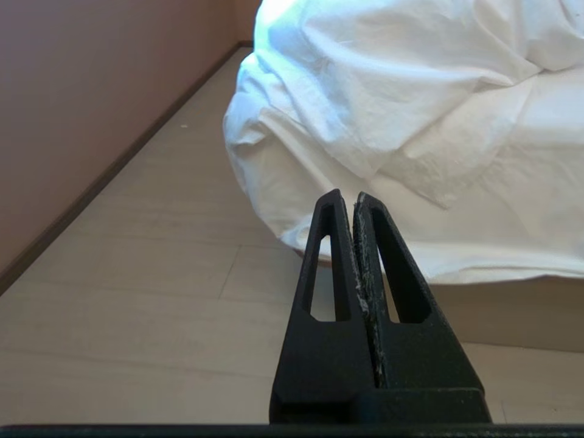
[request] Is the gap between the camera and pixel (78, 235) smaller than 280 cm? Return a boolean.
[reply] True
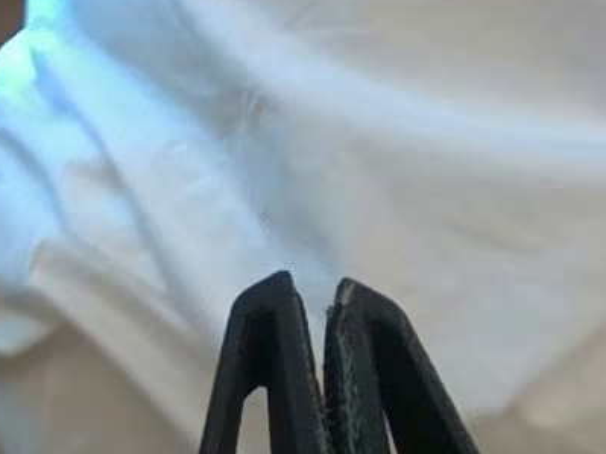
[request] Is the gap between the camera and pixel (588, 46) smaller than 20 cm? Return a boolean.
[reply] False
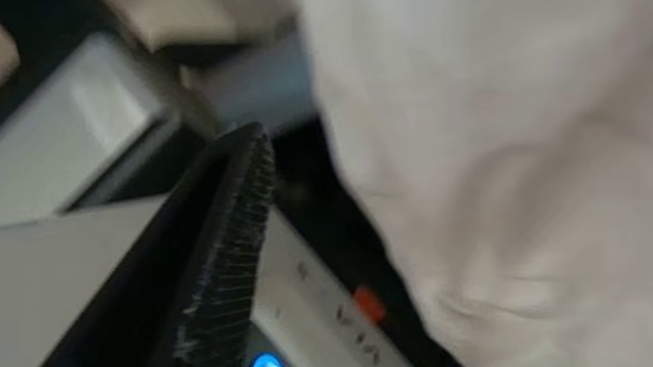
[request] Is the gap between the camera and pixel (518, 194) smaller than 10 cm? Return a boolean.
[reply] False
